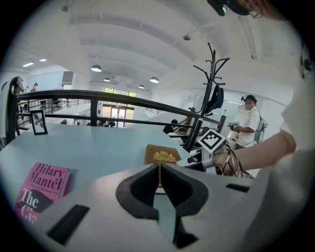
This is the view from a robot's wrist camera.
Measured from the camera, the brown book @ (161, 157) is 0.30 metres away.
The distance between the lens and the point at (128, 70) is 4.48 metres.
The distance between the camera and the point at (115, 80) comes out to 4.95 metres.
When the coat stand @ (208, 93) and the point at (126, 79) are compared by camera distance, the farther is the point at (126, 79).
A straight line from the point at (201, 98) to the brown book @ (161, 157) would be 5.11 metres long.
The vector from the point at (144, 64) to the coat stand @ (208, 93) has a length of 4.90 metres.
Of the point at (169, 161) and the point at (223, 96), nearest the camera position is the point at (169, 161).
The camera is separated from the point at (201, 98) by 4.17 metres.
